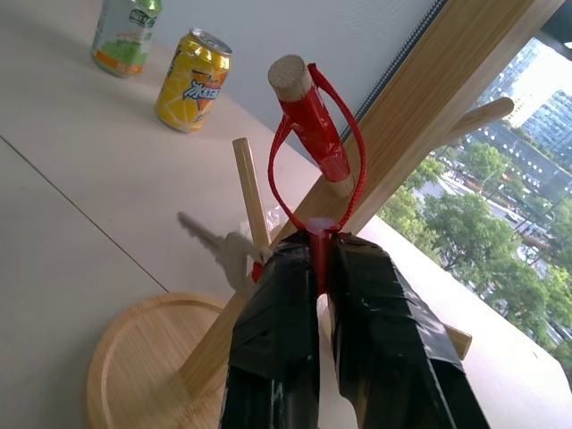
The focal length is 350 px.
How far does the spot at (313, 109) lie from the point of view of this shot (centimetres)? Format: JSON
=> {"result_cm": 9}
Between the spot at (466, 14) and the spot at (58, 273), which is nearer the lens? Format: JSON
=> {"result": "spot at (466, 14)"}
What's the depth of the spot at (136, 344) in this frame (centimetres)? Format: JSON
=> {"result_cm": 21}
